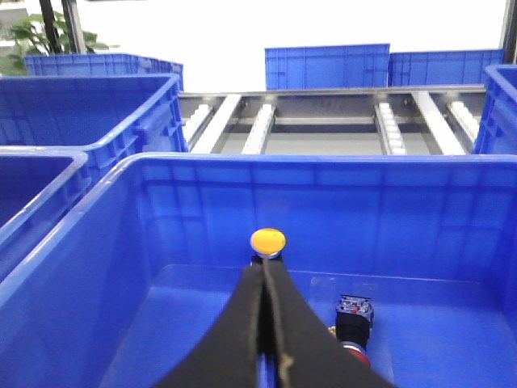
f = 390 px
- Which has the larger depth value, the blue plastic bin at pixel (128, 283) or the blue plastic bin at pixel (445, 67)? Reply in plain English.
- It's the blue plastic bin at pixel (445, 67).
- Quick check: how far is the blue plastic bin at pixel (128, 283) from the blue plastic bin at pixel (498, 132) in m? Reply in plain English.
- Estimated: 0.522 metres.
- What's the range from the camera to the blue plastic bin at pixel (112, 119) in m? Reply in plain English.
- Approximately 0.771 metres.
